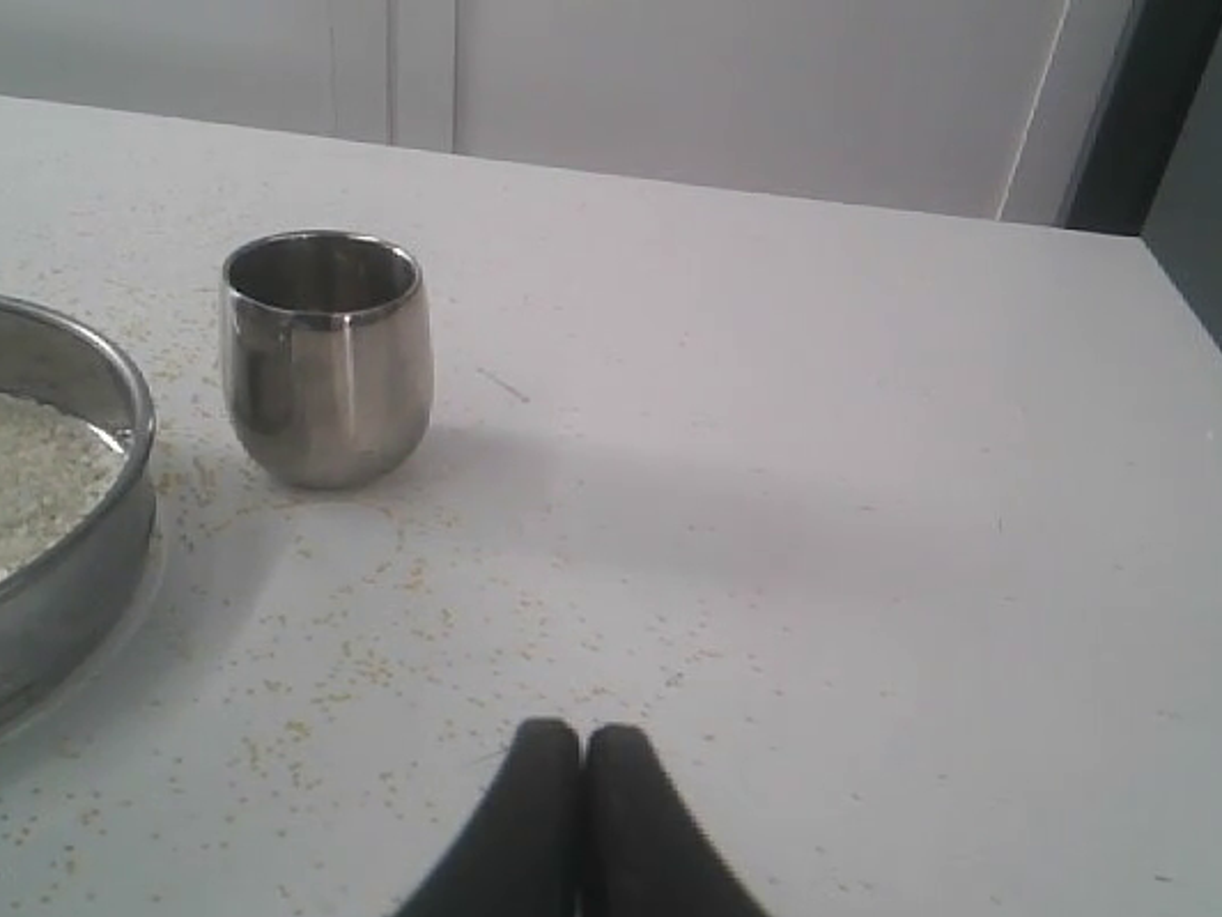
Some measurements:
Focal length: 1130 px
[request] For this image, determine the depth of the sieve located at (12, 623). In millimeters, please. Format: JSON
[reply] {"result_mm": 299}
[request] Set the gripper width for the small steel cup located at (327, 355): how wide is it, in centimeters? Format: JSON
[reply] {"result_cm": 7.1}
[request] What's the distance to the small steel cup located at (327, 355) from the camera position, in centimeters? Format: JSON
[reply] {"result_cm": 36.9}
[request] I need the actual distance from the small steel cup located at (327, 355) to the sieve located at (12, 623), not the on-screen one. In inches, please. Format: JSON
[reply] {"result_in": 4.9}
